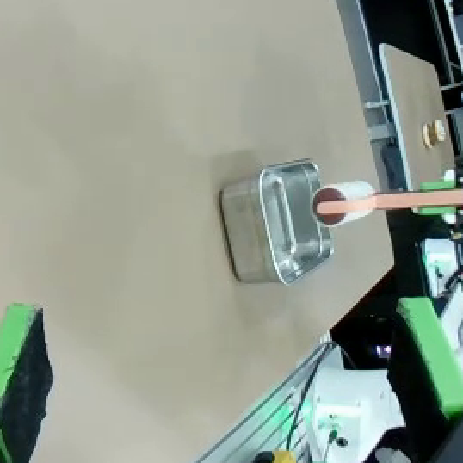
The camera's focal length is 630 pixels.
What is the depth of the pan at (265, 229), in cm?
67.3
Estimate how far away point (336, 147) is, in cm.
102.8
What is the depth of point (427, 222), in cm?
217.9
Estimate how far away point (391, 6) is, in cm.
452.6
